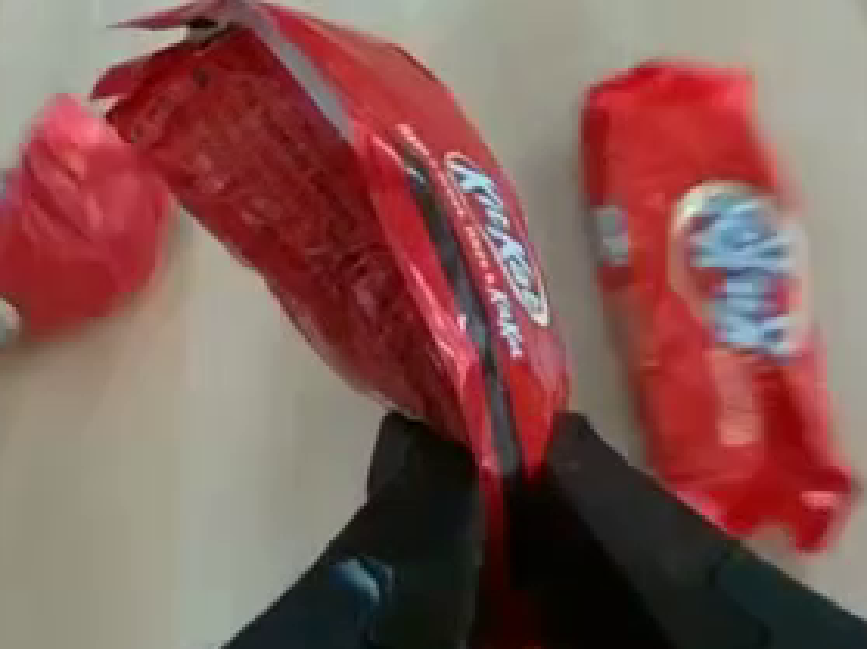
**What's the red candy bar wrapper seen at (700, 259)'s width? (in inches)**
1.2 inches.

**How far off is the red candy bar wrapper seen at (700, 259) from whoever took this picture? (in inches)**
6.5 inches.

